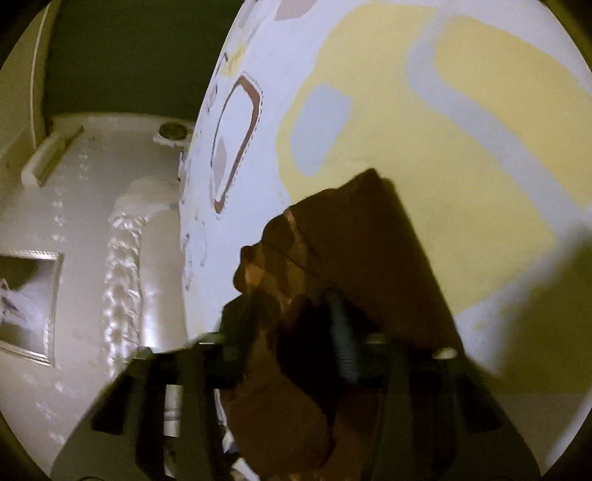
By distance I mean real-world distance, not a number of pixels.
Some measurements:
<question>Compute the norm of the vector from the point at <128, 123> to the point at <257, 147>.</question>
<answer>That's roughly 252.5 centimeters.</answer>
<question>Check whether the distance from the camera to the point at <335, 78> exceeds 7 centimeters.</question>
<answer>yep</answer>
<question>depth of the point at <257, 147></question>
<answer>Somewhere near 24.3 centimeters.</answer>
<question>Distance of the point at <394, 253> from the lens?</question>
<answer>Maybe 9.7 centimeters.</answer>
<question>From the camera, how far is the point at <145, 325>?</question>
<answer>91.0 centimeters or so.</answer>
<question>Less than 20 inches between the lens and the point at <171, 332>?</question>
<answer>nope</answer>
